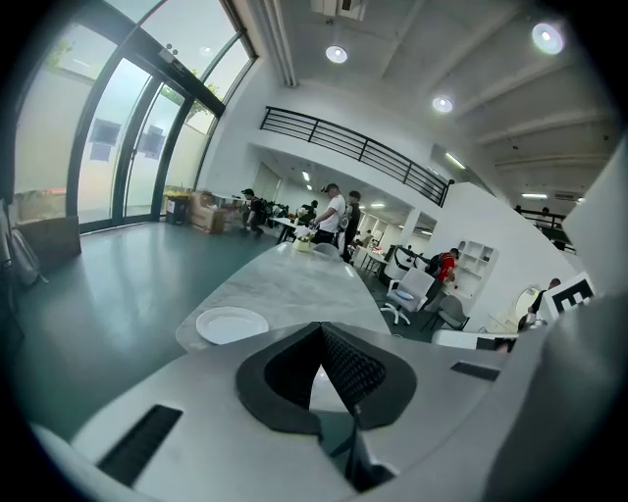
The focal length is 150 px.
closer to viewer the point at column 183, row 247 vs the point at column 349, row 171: the point at column 183, row 247
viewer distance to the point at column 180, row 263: 1.4 meters
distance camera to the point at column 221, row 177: 3.0 meters
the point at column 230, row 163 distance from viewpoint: 3.0 meters
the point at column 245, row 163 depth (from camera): 3.6 meters
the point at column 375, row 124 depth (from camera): 3.2 meters
